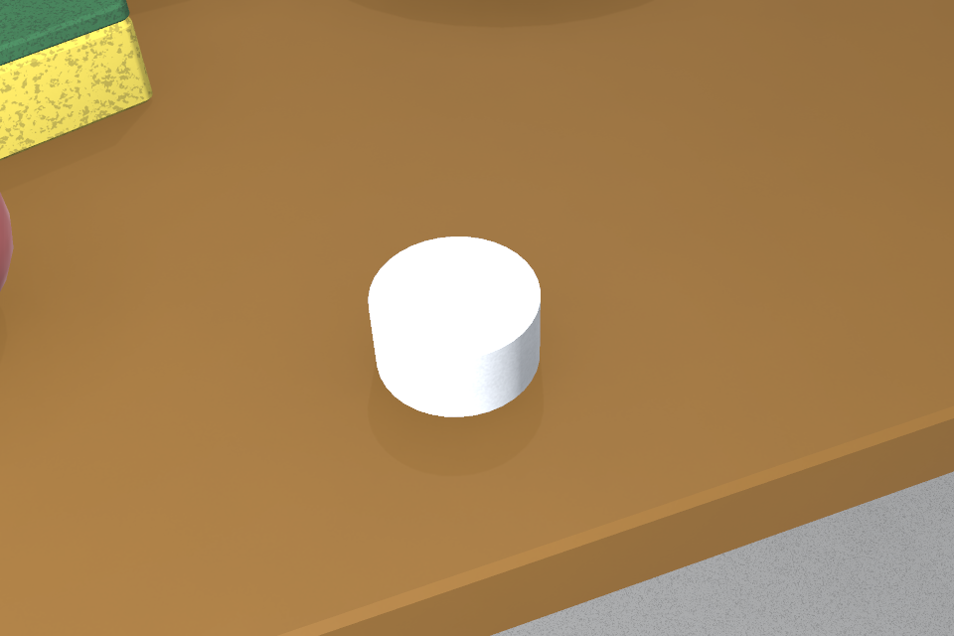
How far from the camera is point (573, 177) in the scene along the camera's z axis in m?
0.337

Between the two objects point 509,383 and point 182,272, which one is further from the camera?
point 182,272

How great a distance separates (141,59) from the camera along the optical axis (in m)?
0.358

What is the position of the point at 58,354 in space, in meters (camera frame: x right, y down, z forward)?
(-0.108, 0.009, 0.294)

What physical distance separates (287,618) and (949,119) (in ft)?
0.816

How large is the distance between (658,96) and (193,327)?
0.164m

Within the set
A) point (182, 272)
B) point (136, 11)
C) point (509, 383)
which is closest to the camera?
point (509, 383)

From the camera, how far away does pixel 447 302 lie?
273 millimetres

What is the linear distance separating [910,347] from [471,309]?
11.2 cm

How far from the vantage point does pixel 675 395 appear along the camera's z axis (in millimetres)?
279

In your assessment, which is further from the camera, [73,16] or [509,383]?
[73,16]

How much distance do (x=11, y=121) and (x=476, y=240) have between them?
156mm

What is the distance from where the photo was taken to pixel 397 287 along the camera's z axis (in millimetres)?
277

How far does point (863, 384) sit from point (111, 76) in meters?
0.239

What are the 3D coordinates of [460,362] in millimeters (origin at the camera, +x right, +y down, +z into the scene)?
(-4, 10, 261)

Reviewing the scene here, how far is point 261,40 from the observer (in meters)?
0.392

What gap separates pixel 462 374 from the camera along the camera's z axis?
0.264 meters

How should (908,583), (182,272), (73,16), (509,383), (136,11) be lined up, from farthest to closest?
(908,583) → (136,11) → (73,16) → (182,272) → (509,383)

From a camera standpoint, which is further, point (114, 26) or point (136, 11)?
point (136, 11)

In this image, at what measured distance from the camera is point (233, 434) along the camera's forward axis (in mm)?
274

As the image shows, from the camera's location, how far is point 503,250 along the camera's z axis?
0.285 m

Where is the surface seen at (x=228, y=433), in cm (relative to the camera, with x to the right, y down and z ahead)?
(-6.0, 2.8, 27.5)

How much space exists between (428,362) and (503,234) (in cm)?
7.0
